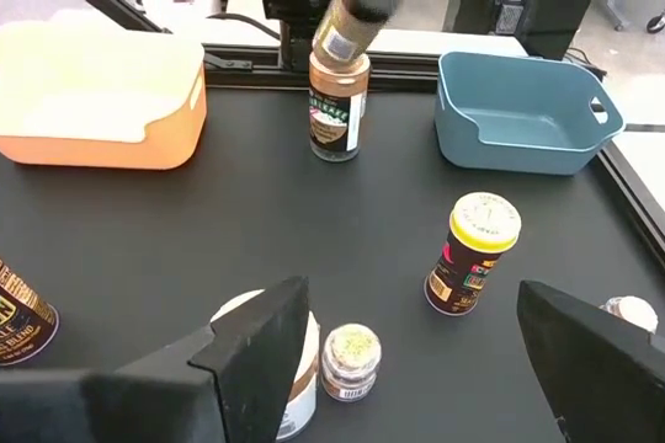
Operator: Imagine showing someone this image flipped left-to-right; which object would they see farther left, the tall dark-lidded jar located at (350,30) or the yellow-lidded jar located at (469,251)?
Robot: The yellow-lidded jar.
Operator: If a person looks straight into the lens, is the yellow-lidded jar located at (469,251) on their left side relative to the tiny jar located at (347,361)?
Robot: Yes.
